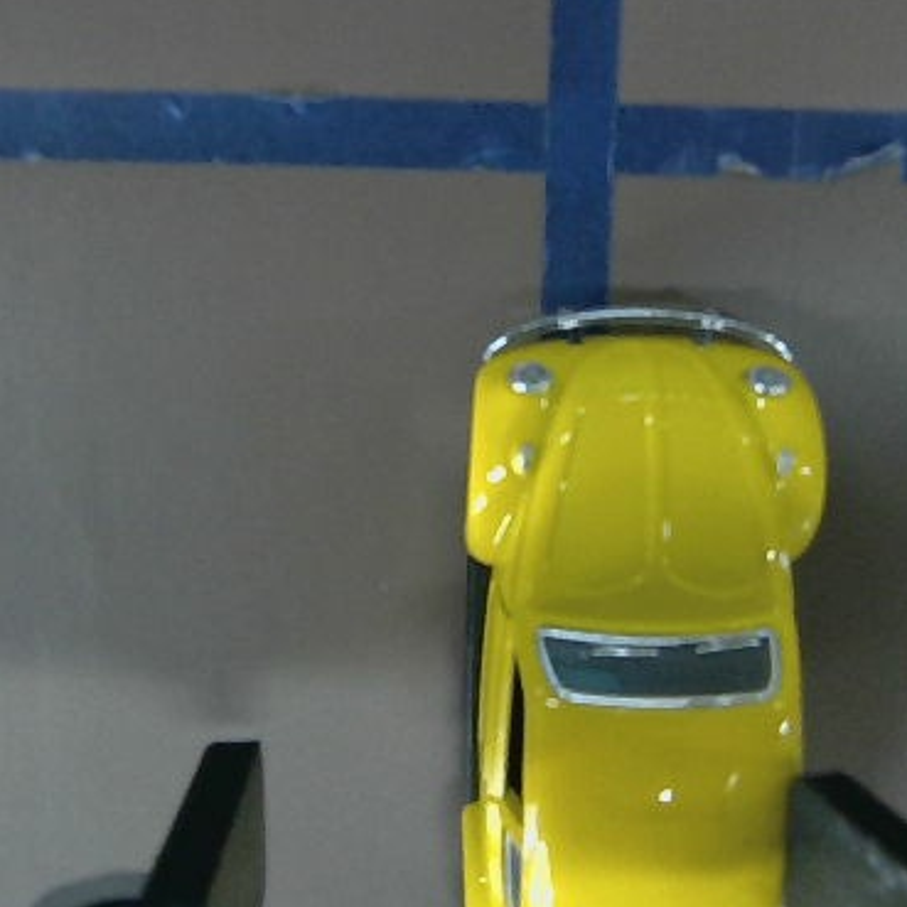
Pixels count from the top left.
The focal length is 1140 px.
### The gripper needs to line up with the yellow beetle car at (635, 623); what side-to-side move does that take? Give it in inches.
0.5 right

